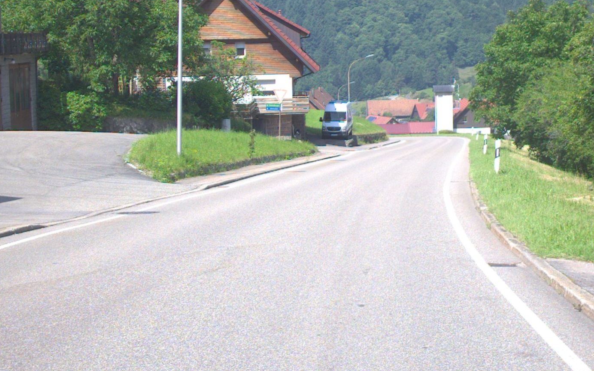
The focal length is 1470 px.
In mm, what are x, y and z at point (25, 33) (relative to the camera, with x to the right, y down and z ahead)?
(-13403, -7460, 72557)

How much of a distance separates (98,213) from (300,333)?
53.9 feet

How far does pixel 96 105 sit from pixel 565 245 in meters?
63.3

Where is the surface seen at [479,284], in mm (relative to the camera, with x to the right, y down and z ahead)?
(1842, 990, 14864)

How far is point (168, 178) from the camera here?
41.2 meters

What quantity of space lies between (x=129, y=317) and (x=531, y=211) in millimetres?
12375

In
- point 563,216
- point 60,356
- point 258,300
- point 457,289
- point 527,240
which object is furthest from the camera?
point 563,216

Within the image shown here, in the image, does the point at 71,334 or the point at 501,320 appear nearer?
the point at 71,334

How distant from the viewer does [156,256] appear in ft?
58.2

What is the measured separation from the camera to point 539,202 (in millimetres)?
24759

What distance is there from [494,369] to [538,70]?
7036 cm

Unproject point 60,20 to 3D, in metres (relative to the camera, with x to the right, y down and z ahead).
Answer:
(-12.53, -8.70, 77.95)

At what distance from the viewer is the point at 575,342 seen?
10.9m

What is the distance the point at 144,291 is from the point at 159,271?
1975 mm

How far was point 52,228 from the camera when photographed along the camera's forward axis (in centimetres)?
2316

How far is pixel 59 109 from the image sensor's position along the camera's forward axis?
260ft

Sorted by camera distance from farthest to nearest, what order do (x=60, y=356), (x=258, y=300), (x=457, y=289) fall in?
(x=457, y=289) → (x=258, y=300) → (x=60, y=356)

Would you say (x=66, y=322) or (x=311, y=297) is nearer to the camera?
(x=66, y=322)

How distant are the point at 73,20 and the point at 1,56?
25.5 ft

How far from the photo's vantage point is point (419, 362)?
1005cm

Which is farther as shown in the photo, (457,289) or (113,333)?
(457,289)

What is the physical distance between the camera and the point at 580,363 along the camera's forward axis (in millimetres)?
9934

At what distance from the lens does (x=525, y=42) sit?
79699 mm
